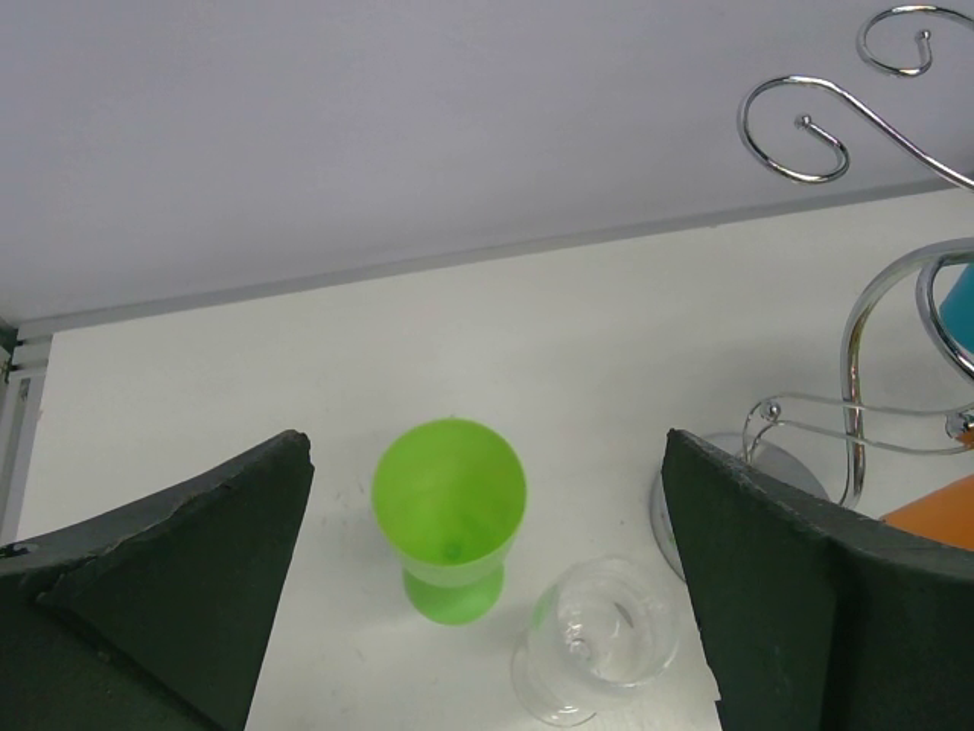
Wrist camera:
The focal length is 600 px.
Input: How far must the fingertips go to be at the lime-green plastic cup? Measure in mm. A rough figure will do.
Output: 240
